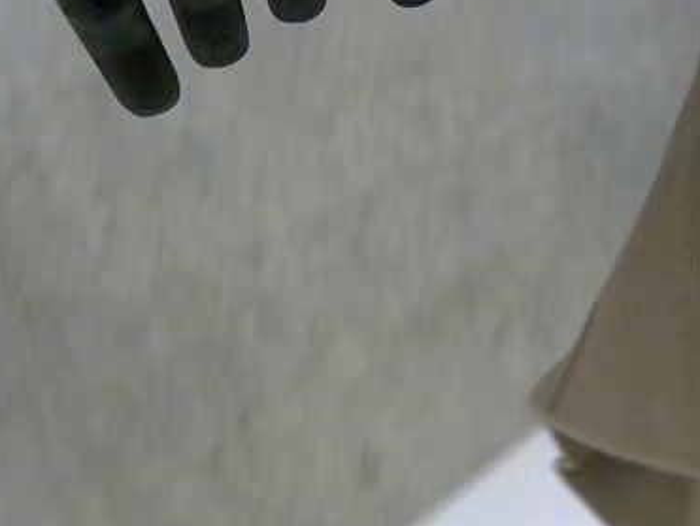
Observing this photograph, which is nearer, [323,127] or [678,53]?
[323,127]

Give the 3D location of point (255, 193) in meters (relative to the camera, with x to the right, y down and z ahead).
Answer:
(-0.083, -0.063, 0.686)

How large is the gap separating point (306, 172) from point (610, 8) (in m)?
0.540

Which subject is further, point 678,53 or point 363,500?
point 678,53

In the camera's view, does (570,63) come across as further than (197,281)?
Yes

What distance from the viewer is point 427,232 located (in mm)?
758

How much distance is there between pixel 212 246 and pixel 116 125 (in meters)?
0.127

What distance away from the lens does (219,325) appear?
643mm

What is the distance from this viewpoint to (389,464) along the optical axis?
0.678m

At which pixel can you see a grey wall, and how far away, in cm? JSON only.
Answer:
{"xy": [208, 387], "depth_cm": 62.6}

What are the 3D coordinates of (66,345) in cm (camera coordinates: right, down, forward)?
(-21.3, 6.3, 58.8)

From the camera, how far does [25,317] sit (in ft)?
1.907

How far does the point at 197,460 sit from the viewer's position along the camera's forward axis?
608 millimetres

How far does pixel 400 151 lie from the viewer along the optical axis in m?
0.768

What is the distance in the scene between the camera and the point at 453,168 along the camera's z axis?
79.3 centimetres

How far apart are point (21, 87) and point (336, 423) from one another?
0.379m

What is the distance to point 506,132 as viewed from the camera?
83.9 centimetres

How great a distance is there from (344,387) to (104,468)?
209 millimetres
